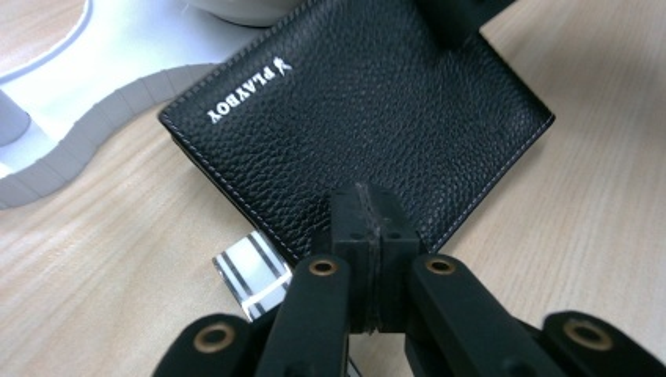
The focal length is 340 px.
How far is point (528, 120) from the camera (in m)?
0.136
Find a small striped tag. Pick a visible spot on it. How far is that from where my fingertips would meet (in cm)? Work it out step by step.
Where the fingertips would meet: at (362, 211), depth ≈ 11.4 cm
Small striped tag: at (252, 278), depth ≈ 9.8 cm
Forward = object depth − fingertip depth = 9.8 − 11.4 = -1.6 cm
Right of the fingertips ≈ -3.3 cm
Down from the fingertips ≈ 1.9 cm
Total distance = √(forward² + right² + down²) = √((-1.6)² + (-3.3)² + 1.9²) = 4.1 cm
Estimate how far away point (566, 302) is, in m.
0.116
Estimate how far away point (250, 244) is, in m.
0.103
